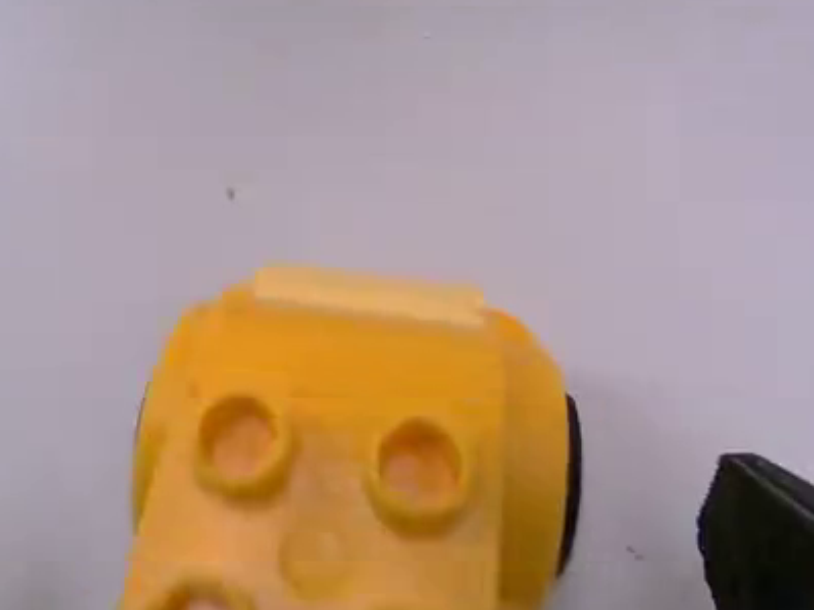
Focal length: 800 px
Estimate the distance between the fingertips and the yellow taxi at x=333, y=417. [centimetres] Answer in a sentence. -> The Euclidean distance from the gripper fingertips to the yellow taxi at x=333, y=417 is 1.9 cm.
